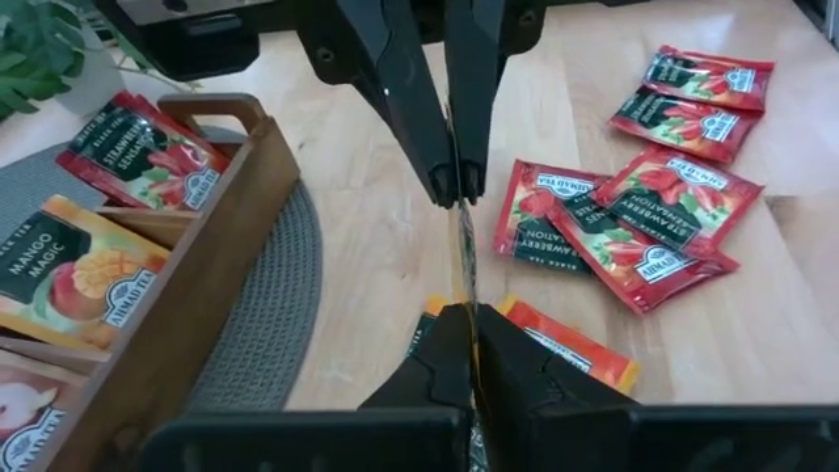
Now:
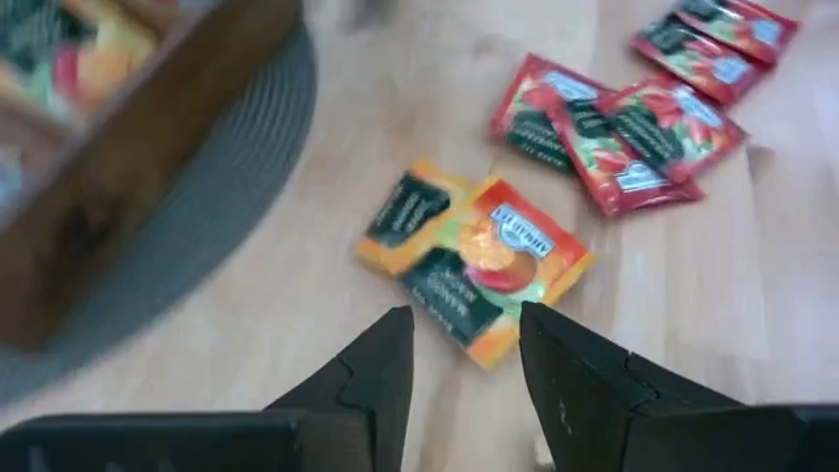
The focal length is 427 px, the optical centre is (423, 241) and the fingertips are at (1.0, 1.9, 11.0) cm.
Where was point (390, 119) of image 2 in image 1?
[395, 262]
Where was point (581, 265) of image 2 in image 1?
[628, 376]
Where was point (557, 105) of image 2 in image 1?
[556, 206]
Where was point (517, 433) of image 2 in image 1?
out of view
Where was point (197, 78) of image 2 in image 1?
[208, 274]
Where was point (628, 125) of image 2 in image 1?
[633, 210]
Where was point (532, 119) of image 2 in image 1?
[535, 227]
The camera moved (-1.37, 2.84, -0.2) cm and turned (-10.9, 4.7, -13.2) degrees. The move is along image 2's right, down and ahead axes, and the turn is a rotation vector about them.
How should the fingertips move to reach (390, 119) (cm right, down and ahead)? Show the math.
Same point in image 1: (395, 262)
Lens distortion: small
Corrected for the turn = (395, 262) rotated by (10.9, -4.7, 13.2) degrees = (365, 170)
Parallax in y = 170 - 119 = 51 px
Pixels from centre = 170 - 241 = -71 px
Depth = (focal length × move down - pixels from centre × move ahead) / parallax = (427 × 2.84 - (-71) × (-0.2)) / 51 = (1212.68 - 14.2) / 51 = 1198.48 / 51 = 23.5 cm
Right of the camera = (x - centre x) × depth / focal length = (390 - 423) × 23.5 / 427 = -1.8 cm
Down from the camera = (y - centre y) × depth / focal length = (119 - 241) × 23.5 / 427 = -6.7 cm
From the fingertips = (right, down, depth) - fingertips = (-1.8, -6.7, 23.5) - (1.0, 1.9, 11.0) = (-2.8, -8.6, 12.5) cm
Between the fingers? no
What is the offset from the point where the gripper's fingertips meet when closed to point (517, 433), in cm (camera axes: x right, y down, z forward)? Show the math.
Same point in image 1: out of view, so can't triangulate
Estimated depth ≈ 16.9 cm
Right of the camera = (x - centre x) × depth / focal length = (517 - 423) × 16.9 / 427 = 3.7 cm
Down from the camera = (y - centre y) × depth / focal length = (433 - 241) × 16.9 / 427 = 7.6 cm
From the fingertips = (right, down, depth) - fingertips = (3.7, 7.6, 16.9) - (1.0, 1.9, 11.0) = (2.7, 5.7, 5.9) cm
Between the fingers? no
